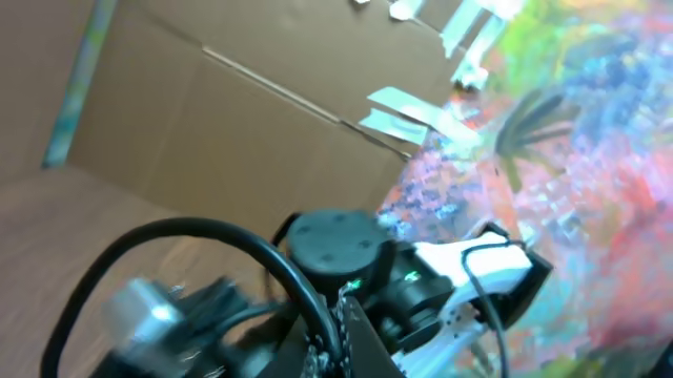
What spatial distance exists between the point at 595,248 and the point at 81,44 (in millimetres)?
1549

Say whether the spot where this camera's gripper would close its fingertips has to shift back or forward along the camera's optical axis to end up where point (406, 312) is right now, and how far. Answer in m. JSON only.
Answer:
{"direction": "forward", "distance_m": 0.169}

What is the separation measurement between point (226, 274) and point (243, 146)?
0.334 metres

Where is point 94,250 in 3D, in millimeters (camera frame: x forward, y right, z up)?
(693, -498, -124)

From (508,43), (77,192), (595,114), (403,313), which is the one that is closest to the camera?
(403,313)

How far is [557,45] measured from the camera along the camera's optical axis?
2.914 ft

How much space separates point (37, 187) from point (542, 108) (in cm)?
128.1

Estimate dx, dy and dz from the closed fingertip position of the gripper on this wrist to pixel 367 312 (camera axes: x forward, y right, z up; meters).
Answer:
(0.172, 0.024, -0.062)

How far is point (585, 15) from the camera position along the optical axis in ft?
2.850

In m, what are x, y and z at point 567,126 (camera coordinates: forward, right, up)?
(0.961, 0.652, 0.180)

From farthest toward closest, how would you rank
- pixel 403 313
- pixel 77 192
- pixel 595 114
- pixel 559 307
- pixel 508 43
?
pixel 559 307
pixel 595 114
pixel 508 43
pixel 77 192
pixel 403 313

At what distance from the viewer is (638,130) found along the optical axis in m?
0.977

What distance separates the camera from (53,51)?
0.701 m

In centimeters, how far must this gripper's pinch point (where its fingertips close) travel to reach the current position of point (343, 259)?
11.1

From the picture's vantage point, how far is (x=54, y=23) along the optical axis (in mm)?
671

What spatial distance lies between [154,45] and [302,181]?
49.6cm

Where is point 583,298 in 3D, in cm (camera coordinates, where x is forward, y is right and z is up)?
(116.2, 84.4, -37.5)

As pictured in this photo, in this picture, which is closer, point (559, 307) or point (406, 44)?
point (406, 44)

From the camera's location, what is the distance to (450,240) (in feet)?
3.481

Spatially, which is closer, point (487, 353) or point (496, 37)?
point (496, 37)

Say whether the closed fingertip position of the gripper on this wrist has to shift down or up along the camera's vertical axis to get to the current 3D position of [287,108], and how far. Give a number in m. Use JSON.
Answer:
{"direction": "up", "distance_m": 0.245}

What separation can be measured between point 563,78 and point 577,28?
0.123 metres

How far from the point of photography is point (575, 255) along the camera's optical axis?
1.104 metres

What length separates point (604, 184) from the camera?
1.026 m

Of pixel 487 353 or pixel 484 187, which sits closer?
pixel 484 187

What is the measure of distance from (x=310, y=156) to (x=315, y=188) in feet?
0.300

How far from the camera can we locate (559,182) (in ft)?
3.331
